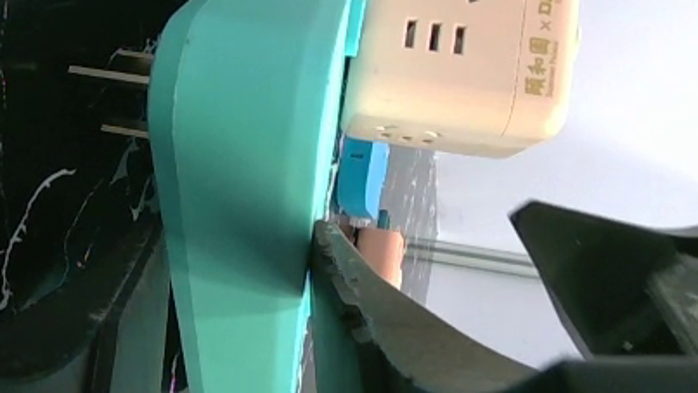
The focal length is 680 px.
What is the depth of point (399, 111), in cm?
17.8
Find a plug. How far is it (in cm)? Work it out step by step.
Location: (468, 44)
Edge pixels: (365, 24), (574, 53)
Span in the image = √((574 - 365)² + (53 - 24)²) = 211 px
Physical span ≈ 5.4 cm
Distance from the camera = focal length · physical span / span in the image = 680 · 5.4 / 211 = 17.4 cm
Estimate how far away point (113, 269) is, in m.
0.111
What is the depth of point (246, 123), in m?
0.113
